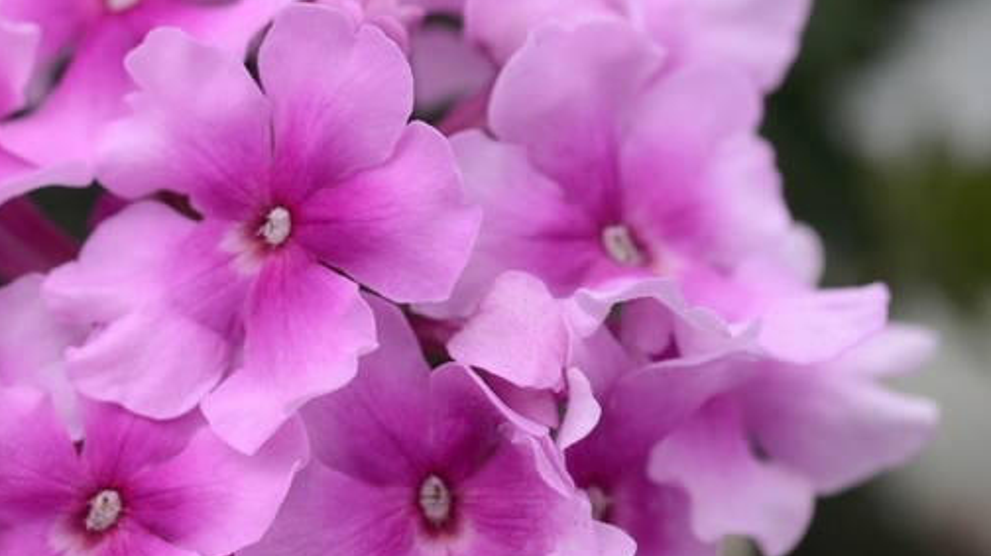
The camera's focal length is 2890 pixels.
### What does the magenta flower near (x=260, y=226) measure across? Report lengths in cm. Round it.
2 centimetres

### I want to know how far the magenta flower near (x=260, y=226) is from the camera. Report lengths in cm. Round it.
13 centimetres

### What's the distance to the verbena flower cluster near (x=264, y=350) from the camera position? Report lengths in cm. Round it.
13 centimetres

